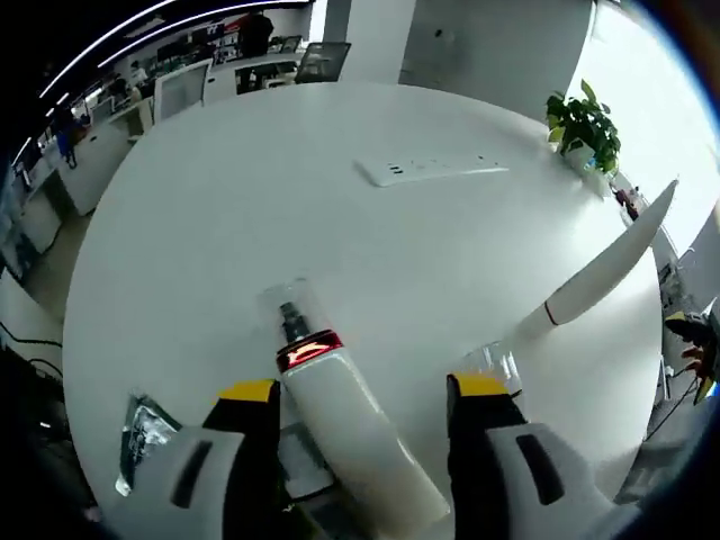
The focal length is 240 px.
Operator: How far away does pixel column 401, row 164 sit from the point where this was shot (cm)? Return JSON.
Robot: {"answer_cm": 29.3}
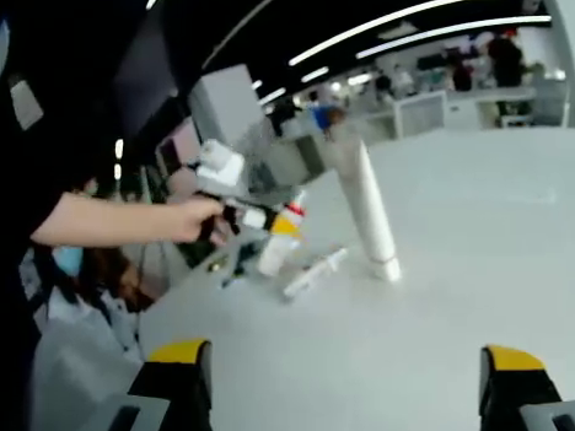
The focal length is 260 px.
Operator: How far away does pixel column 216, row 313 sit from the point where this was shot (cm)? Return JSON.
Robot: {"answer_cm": 42.9}
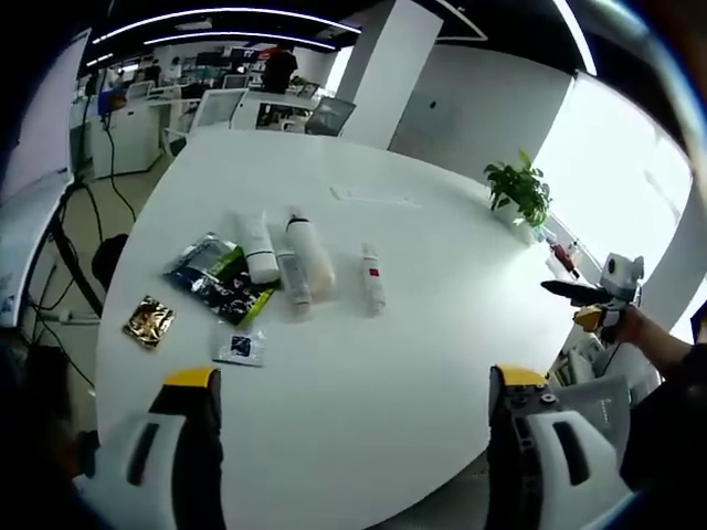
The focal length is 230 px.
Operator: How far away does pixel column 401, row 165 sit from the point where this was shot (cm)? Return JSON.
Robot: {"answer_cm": 100.7}
